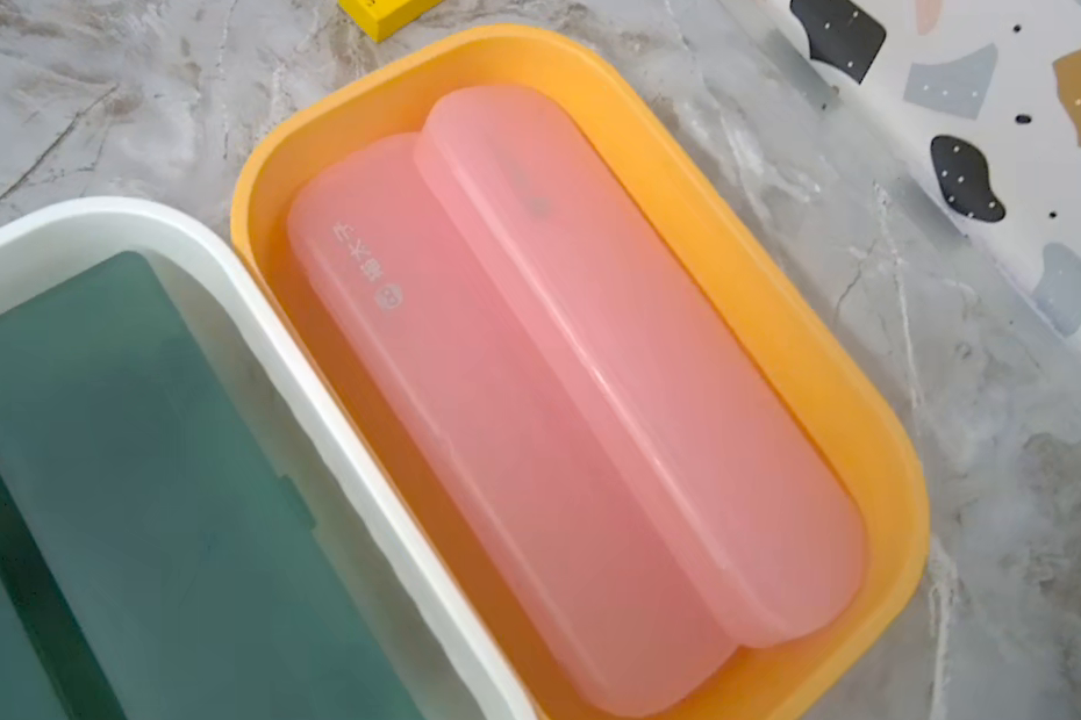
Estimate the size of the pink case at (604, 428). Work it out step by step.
Physical size ≈ 20.2 cm
Opposite edges: (411, 135), (747, 645)
Size in the image = √((747 − 411)² + (645 − 135)²) = 611 px
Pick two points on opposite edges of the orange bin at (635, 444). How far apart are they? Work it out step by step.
Physical size ≈ 24.4 cm
Opposite edges: (394, 62), (804, 711)
Size in the image = √((804 − 394)² + (711 − 62)²) = 768 px
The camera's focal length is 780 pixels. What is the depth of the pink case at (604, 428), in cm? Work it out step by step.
Distance = focal length × physical size ÷ size in the image = 780 × 20.2 ÷ 611 = 25.8 cm
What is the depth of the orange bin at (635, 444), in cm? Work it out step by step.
Distance = focal length × physical size ÷ size in the image = 780 × 24.4 ÷ 768 = 24.8 cm
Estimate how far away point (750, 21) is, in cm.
42.2
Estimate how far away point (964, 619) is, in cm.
32.0
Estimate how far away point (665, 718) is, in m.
0.25
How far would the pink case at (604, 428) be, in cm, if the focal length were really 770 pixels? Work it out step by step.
Distance = focal length × physical size ÷ size in the image = 770 × 20.2 ÷ 611 = 25.5 cm
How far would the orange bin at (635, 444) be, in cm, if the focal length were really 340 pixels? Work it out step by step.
Distance = focal length × physical size ÷ size in the image = 340 × 24.4 ÷ 768 = 10.8 cm
